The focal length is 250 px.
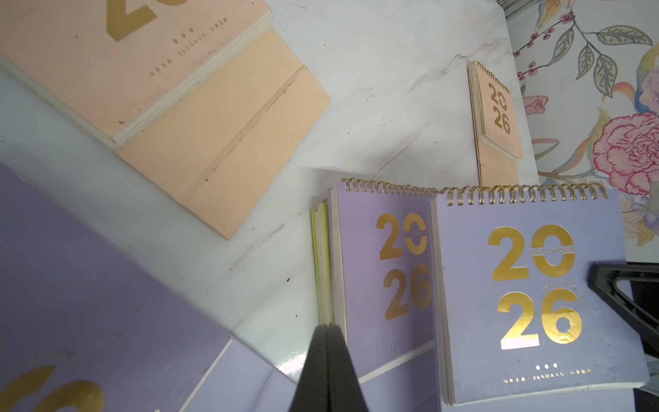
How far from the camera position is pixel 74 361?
0.110 m

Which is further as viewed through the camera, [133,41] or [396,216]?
[396,216]

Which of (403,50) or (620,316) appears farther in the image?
(403,50)

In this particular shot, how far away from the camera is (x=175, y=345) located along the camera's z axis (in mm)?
131

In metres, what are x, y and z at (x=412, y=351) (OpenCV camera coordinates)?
(0.069, 0.113, 0.208)

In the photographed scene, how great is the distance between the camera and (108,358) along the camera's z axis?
116 millimetres

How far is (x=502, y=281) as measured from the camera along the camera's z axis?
6.97 inches

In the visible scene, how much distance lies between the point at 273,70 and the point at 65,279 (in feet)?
0.577

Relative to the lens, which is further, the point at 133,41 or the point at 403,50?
the point at 403,50

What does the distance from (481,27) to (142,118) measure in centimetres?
62.9

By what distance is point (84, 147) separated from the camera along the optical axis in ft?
0.423

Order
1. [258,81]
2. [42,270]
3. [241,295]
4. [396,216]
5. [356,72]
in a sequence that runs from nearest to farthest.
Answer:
[42,270]
[241,295]
[258,81]
[396,216]
[356,72]

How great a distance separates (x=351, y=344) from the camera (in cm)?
17.2

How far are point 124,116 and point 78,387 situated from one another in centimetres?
12.1

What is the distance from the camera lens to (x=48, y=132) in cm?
12.2

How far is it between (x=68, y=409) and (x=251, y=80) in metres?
0.195

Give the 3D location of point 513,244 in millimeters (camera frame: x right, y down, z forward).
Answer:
(134, 26, 181)

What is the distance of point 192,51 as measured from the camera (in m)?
0.156

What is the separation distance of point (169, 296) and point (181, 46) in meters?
0.140

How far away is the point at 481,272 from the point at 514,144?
15.80 inches

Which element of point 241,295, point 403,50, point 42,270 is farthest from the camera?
point 403,50

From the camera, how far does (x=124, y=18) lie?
0.448 ft

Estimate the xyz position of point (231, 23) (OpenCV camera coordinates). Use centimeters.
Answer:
(-7.0, -12.2, 17.4)
